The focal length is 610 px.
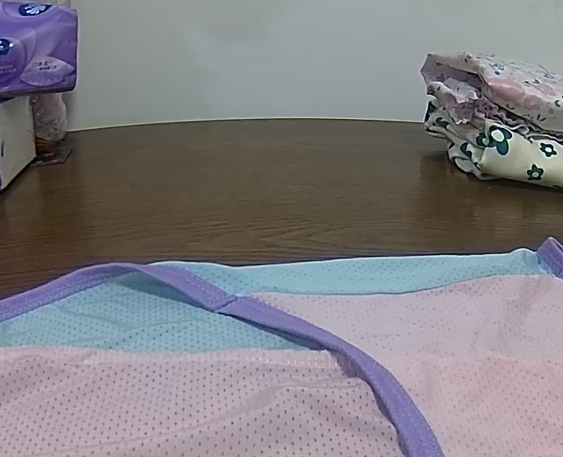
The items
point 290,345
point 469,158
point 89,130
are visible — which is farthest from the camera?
point 89,130

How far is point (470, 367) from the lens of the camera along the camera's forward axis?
22.3cm

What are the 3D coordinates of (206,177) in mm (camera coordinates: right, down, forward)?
(-55, -39, 454)

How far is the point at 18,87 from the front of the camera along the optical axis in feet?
1.400

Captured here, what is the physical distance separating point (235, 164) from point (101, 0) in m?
0.292

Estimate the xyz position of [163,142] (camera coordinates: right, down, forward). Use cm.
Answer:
(-10.7, -8.3, 55.8)

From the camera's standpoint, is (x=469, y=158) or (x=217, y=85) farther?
(x=217, y=85)

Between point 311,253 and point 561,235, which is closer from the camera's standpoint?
point 311,253

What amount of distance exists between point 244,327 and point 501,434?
111 millimetres

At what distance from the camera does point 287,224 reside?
36.6cm

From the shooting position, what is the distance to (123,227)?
361mm

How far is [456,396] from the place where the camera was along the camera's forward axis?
0.680 ft

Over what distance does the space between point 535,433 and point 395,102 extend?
1.801 ft

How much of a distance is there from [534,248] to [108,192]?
286 millimetres

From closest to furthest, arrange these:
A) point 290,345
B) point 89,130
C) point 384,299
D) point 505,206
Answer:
point 290,345, point 384,299, point 505,206, point 89,130

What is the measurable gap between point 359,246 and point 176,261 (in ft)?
0.328

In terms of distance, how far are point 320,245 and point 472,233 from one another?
10.1cm

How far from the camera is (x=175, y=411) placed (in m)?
0.198

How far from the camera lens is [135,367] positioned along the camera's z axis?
0.724ft

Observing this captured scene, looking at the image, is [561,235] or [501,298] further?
[561,235]

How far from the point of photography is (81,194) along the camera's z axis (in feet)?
1.390

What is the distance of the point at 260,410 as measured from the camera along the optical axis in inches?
7.80

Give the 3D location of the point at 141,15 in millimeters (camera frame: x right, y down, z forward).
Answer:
(-147, -241, 630)
